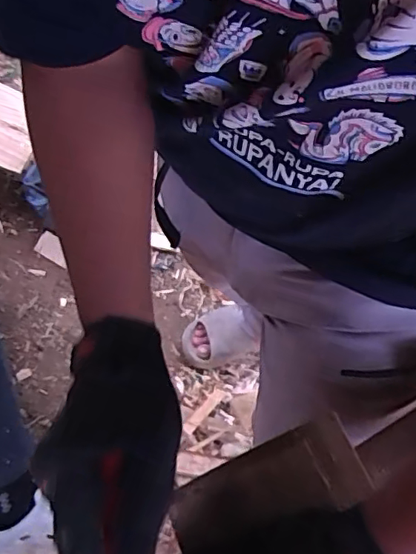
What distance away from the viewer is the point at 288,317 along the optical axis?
569 millimetres

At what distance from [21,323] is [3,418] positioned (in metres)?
0.261

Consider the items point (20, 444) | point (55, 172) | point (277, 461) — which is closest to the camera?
point (55, 172)

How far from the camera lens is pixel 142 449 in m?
0.333

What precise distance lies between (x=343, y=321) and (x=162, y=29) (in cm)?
33.9

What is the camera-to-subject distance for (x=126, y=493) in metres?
0.324

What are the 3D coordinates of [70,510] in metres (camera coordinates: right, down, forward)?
(-0.077, 0.128, 0.311)

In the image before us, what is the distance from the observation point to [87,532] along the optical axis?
1.022ft

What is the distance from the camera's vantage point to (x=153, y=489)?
12.92 inches

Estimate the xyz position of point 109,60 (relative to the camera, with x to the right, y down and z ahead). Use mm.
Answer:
(-71, -156, 364)

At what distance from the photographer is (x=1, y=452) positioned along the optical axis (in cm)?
95.9

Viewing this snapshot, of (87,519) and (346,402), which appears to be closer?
(87,519)

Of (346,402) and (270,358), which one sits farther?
(270,358)

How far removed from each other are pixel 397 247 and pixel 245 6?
0.274 m

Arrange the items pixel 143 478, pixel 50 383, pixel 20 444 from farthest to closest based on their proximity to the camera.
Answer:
pixel 50 383 → pixel 20 444 → pixel 143 478

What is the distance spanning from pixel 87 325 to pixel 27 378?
0.829 metres

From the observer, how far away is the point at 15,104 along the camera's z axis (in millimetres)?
1185

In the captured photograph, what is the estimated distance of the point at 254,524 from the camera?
1.327 feet

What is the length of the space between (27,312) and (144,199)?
35.16 inches

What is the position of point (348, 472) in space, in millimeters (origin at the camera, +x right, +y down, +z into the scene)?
(105, 146, 443)

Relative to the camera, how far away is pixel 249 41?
0.248 metres

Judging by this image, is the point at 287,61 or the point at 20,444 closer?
the point at 287,61

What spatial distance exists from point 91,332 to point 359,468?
235 millimetres
